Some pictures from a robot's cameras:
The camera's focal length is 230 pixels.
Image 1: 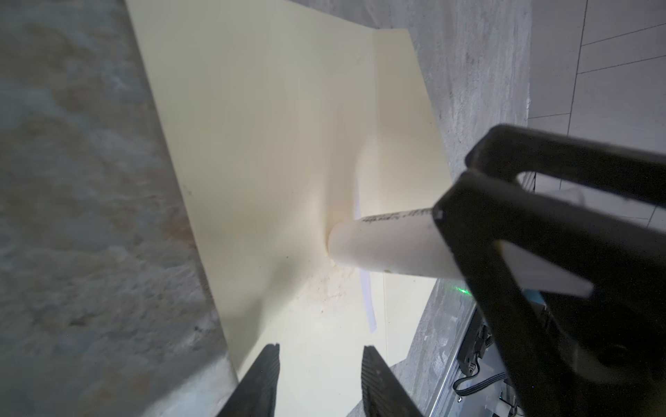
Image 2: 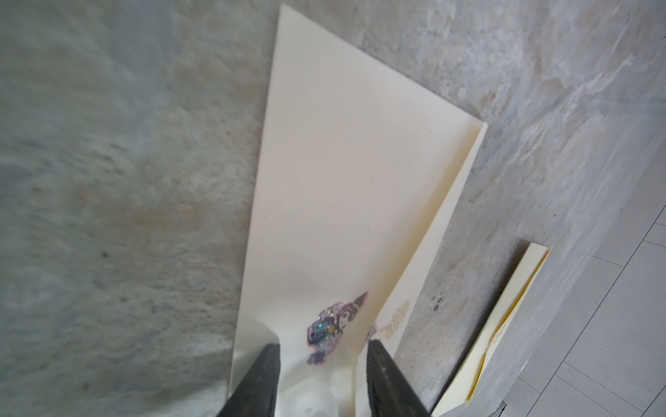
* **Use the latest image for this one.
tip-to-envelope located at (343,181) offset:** right 0.3 inches, up 2.4 inches, forward 0.8 inches
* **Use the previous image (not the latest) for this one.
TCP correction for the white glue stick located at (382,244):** right 1.0 inches, up 1.4 inches
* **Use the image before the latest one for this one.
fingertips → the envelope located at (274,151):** 3.1 inches
